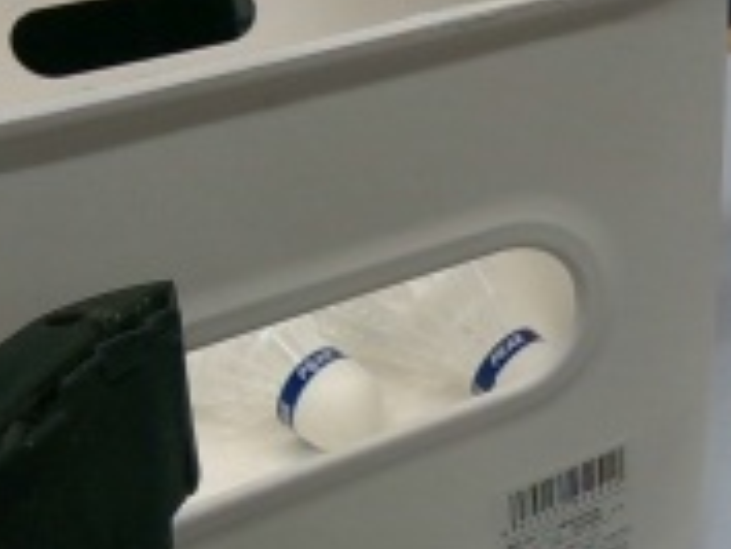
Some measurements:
**Question:** Let me check the distance from pixel (x=638, y=361) to pixel (x=386, y=80). Use m. A rough figure will do. Format: JSON
**Answer:** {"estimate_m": 0.07}

**Question:** Work out how much farther pixel (x=526, y=546) lies from the camera than pixel (x=187, y=167) does. Use m. A rough figure will do. Format: JSON
**Answer:** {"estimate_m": 0.05}

**Question:** depth of pixel (x=638, y=361)
Use m. A rough figure will do. Format: JSON
**Answer:** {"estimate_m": 0.16}

**Question:** In terms of distance to the camera, which is greater: pixel (x=196, y=167) or pixel (x=336, y=365)? Format: JSON
**Answer:** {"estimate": "pixel (x=336, y=365)"}

**Question:** Find the distance between pixel (x=456, y=257) and the camera. Use m. A rough figure will do. Format: JSON
**Answer:** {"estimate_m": 0.13}

**Question:** I want to know how far pixel (x=386, y=80) is from the camera. Use m. A rough figure will do. Format: JSON
**Answer:** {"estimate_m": 0.12}

